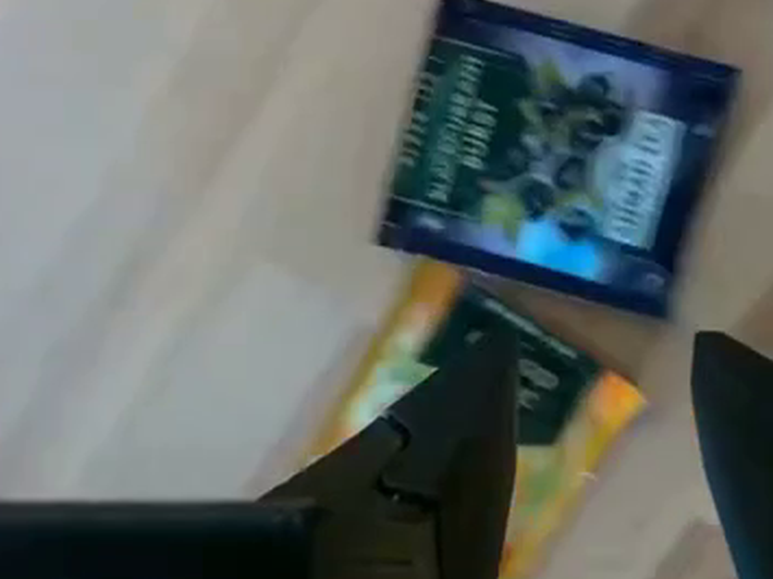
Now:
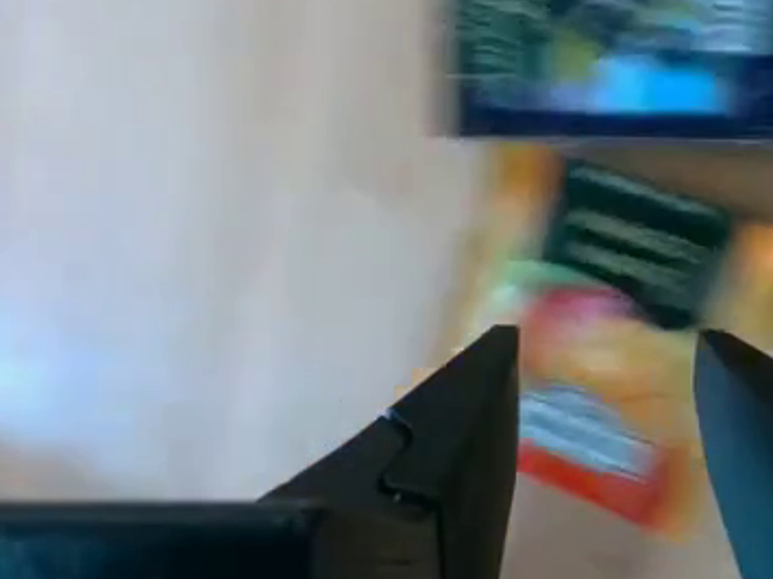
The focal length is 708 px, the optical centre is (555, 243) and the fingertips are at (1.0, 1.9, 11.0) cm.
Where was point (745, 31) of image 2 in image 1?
[636, 231]
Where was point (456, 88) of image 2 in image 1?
[401, 208]
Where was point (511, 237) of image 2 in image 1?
[411, 340]
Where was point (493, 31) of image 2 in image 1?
[444, 173]
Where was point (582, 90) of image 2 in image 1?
[501, 237]
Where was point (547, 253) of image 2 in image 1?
[437, 360]
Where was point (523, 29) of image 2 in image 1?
[469, 179]
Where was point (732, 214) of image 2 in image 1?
[588, 361]
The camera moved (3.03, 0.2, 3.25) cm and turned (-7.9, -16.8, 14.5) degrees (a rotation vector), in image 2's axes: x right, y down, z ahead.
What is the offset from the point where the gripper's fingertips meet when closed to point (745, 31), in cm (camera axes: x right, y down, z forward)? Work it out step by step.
Match in image 1: (636, 231)
Lens distortion: small
Without the rotation = (636, 231) rotated by (7.9, 16.8, -14.5) degrees = (842, 78)
Disparity in x = 842 - 745 = 97 px
Pixels from centre = 842 - 555 = 287 px
Depth = (focal length * move right - pixels from centre * move ahead) / disparity = (708 * 3.03 - 287 * 3.25) / 97 = (2145.24 - 932.75) / 97 = 1212.49 / 97 = 12.5 cm
Right of the camera = (x - centre x) * depth / focal length = (745 - 555) * 12.5 / 708 = 3.4 cm
Down from the camera = (y - centre y) * depth / focal length = (31 - 243) * 12.5 / 708 = -3.7 cm
Offset = (right, down, depth) - fingertips = (3.4, -3.7, 12.5) - (1.0, 1.9, 11.0) = (2.4, -5.6, 1.5) cm
If I closed now, would that point be between the fingertips? no
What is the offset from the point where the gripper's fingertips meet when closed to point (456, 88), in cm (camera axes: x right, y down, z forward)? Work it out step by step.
Match in image 1: (401, 208)
Lens distortion: small
Without the rotation = (401, 208) rotated by (7.9, 16.8, -14.5) degrees = (592, 125)
Disparity in x = 592 - 456 = 136 px
Pixels from centre = 592 - 555 = 37 px
Depth = (focal length * move right - pixels from centre * move ahead) / disparity = (708 * 3.03 - 37 * 3.25) / 136 = (2145.24 - 120.25) / 136 = 2024.99 / 136 = 14.9 cm
Right of the camera = (x - centre x) * depth / focal length = (456 - 555) * 14.9 / 708 = -2.1 cm
Down from the camera = (y - centre y) * depth / focal length = (88 - 243) * 14.9 / 708 = -3.3 cm
Offset = (right, down, depth) - fingertips = (-2.1, -3.3, 14.9) - (1.0, 1.9, 11.0) = (-3.1, -5.2, 3.9) cm
If I closed now, would that point be between the fingertips? no
